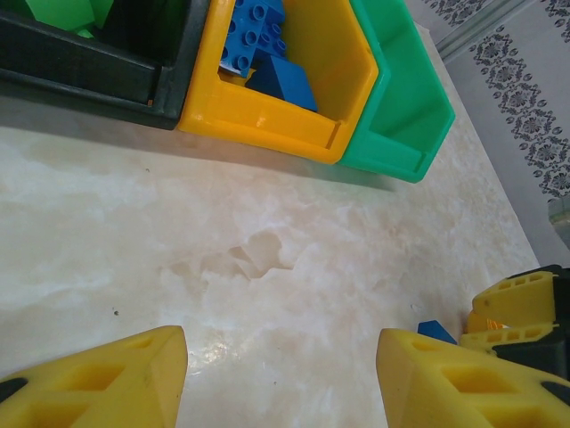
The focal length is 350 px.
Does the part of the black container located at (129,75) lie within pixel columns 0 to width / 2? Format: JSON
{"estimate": "yes"}
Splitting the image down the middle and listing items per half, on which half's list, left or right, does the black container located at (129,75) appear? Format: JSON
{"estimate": "left"}
